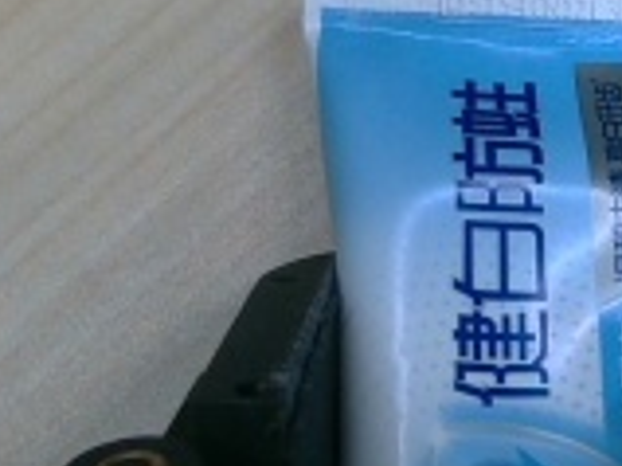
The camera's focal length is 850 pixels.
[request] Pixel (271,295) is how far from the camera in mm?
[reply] Looks like 87 millimeters.
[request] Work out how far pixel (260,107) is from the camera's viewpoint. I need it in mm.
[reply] That's 122 millimeters.
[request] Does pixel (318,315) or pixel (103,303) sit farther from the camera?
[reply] Pixel (103,303), it's more distant.
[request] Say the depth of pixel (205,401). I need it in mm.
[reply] The depth is 70 millimeters.
